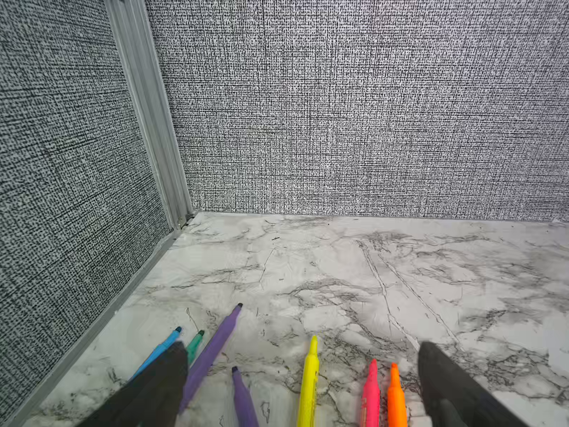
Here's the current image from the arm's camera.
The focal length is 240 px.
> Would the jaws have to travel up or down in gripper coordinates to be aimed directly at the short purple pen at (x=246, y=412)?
For pointing at the short purple pen at (x=246, y=412), the required vertical shift in the gripper's frame is down.
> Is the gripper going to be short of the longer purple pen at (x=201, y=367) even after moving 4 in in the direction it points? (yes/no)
No.
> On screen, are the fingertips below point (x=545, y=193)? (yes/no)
Yes.
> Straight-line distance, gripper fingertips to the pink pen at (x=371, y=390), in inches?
The gap is 6.7 in.
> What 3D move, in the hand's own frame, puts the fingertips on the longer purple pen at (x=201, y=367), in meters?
It's 0.097 m to the left, 0.140 m down and 0.084 m forward.
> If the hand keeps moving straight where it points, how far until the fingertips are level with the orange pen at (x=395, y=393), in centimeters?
6.3 cm ahead.
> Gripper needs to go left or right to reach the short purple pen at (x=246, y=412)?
Going by the photo, left.
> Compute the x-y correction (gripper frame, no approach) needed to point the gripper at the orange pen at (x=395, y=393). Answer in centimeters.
To line the gripper up with the orange pen at (x=395, y=393) in its own frame, it should move 8.6 cm to the right and 14.3 cm down.
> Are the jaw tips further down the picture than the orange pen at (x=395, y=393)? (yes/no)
No.
